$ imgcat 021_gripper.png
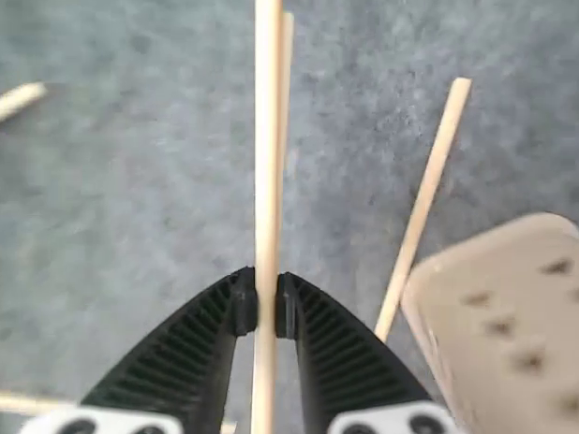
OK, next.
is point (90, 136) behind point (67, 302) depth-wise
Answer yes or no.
no

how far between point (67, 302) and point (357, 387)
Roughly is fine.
approximately 0.14 m

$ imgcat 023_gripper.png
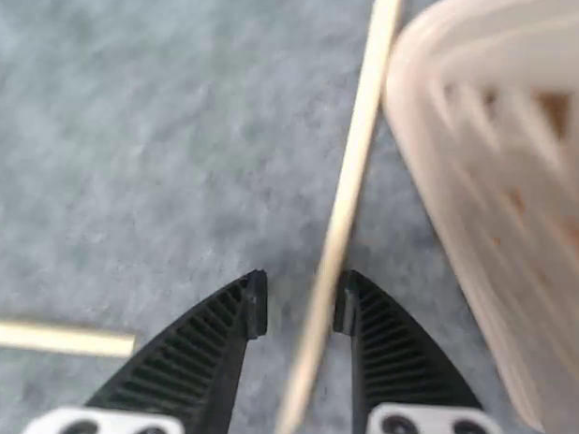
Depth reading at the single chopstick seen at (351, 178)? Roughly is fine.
approximately 0.12 m

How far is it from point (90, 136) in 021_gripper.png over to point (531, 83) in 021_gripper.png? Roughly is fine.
approximately 0.16 m

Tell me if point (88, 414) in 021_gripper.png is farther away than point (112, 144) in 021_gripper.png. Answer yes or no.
no

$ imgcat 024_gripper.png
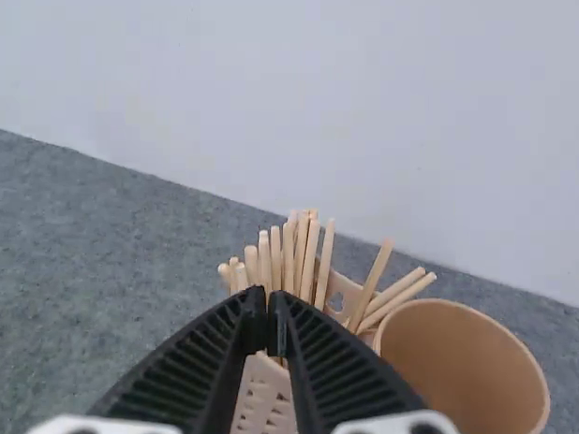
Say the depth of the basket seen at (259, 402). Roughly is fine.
approximately 0.21 m

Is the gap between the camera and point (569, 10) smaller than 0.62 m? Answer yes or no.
yes

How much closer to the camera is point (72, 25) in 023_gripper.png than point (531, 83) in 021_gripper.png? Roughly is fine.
0.04 m

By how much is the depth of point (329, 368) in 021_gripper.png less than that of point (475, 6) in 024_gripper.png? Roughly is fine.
0.25 m

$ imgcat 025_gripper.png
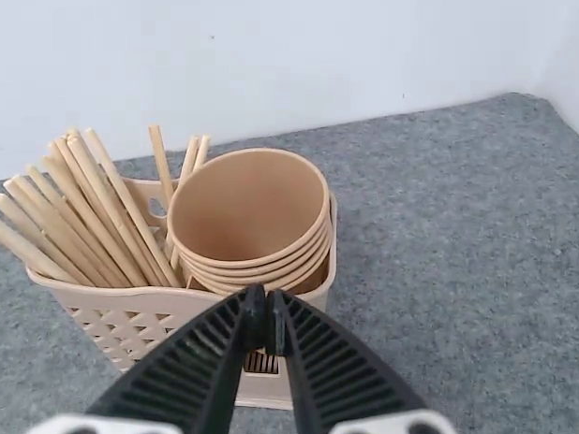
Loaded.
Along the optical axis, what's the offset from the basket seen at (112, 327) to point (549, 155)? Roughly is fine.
approximately 0.20 m

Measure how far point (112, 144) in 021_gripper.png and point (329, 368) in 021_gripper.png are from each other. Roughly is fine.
approximately 0.11 m

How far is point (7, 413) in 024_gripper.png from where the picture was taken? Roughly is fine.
approximately 0.29 m

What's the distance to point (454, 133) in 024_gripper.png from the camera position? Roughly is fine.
approximately 0.40 m

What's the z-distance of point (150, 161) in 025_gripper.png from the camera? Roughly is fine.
approximately 0.47 m

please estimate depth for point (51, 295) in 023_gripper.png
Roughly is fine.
approximately 0.14 m

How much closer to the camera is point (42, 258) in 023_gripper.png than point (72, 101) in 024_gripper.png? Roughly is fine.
0.34 m

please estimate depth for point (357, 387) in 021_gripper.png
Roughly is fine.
approximately 0.09 m

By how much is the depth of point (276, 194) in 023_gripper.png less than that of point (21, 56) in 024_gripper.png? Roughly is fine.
0.33 m

